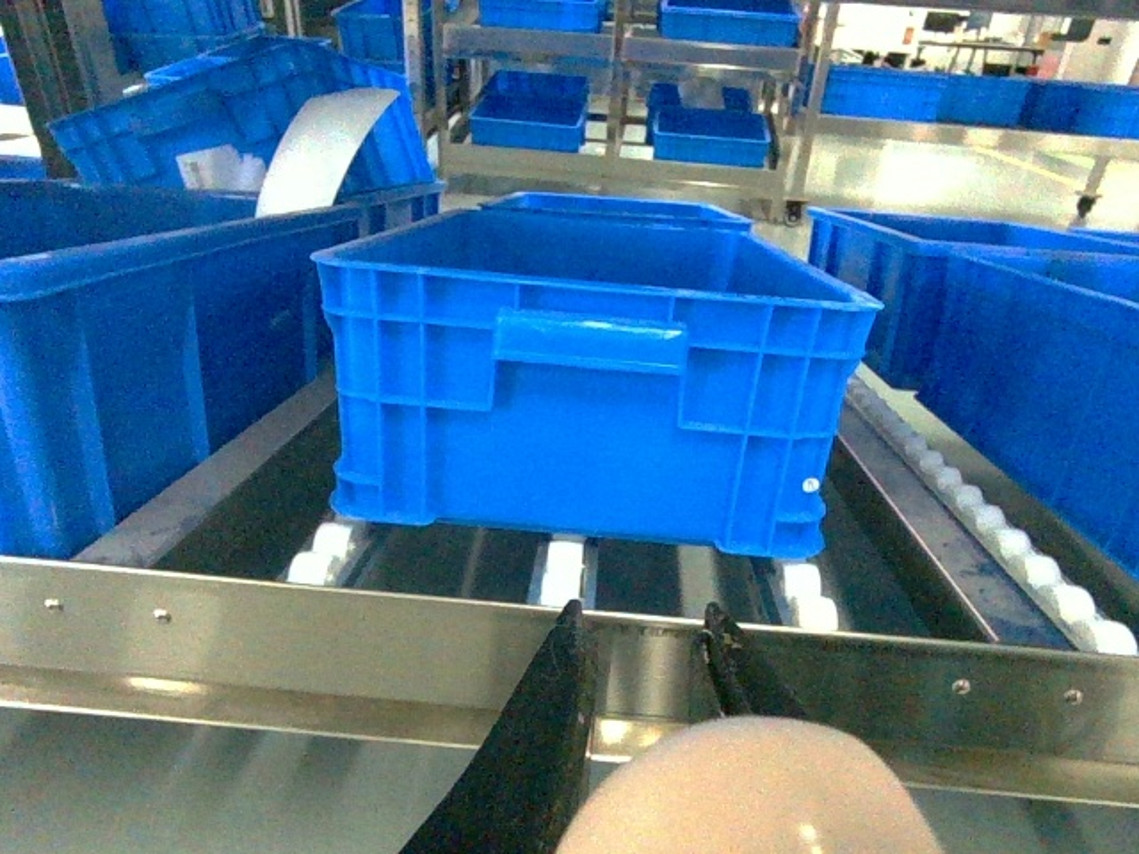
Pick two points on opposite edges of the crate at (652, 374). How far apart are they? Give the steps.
True span ≈ 28.4 cm
Edge pixels: (336, 345), (844, 392)
Span in pixels = √((844 − 336)² + (392 − 345)²) = 510 px
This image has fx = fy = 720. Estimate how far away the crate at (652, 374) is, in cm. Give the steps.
Depth = focal length × true span ÷ span in pixels = 720 × 28.4 ÷ 510 = 40.1 cm
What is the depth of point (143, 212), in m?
0.737
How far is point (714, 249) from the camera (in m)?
0.777
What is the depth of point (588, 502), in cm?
42.8
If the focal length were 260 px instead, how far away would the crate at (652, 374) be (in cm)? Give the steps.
Depth = focal length × true span ÷ span in pixels = 260 × 28.4 ÷ 510 = 14.5 cm
